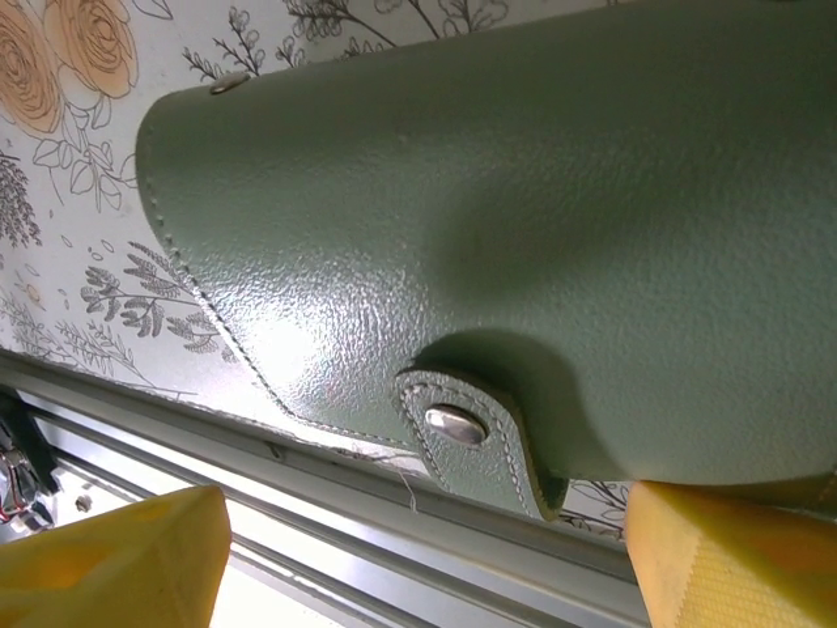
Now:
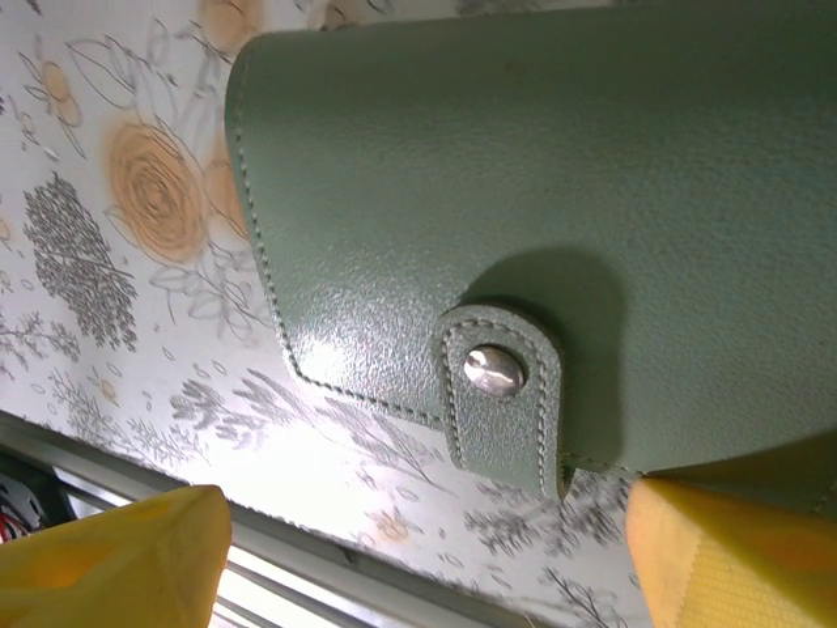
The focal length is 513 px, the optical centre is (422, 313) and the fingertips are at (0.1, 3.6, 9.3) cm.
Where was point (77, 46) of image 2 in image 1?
out of view
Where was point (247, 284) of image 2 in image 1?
[108, 145]
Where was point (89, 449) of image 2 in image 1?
[36, 364]
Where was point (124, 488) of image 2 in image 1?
[74, 402]
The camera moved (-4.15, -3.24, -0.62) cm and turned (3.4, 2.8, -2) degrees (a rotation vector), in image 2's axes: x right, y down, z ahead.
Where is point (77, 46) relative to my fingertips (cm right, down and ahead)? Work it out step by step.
Match in image 1: out of view, so can't triangulate
Estimated depth ≈ 13.4 cm
Right of the camera ≈ -9.2 cm
Down from the camera ≈ -7.1 cm
Offset = (right, down, depth) - fingertips = (-9.2, -7.1, 13.4) - (0.1, 3.6, 9.3) = (-9.3, -10.7, 4.1) cm
Between the fingers? no
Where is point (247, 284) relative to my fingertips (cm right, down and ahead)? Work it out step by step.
Match in image 1: (108, 145)
Lens distortion: small
Corrected for the turn = (108, 145) rotated by (-3.4, -2.8, 2) degrees = (84, 162)
Parallax in x = 84 - 247 = -163 px
Pixels from centre = 84 - 422 = -338 px
Depth = (focal length * move right - pixels from centre * move ahead) / parallax = (513 * (-4.15) - (-338) * (-0.62)) / (-163) = (-2128.95 - 209.56) / (-163) = -2338.51 / (-163) = 14.3 cm
Right of the camera = (x - centre x) * depth / focal length = (247 - 422) * 14.3 / 513 = -4.9 cm
Down from the camera = (y - centre y) * depth / focal length = (284 - 313) * 14.3 / 513 = -0.8 cm
Offset = (right, down, depth) - fingertips = (-4.9, -0.8, 14.3) - (0.1, 3.6, 9.3) = (-5.0, -4.4, 5.0) cm
Between the fingers? no
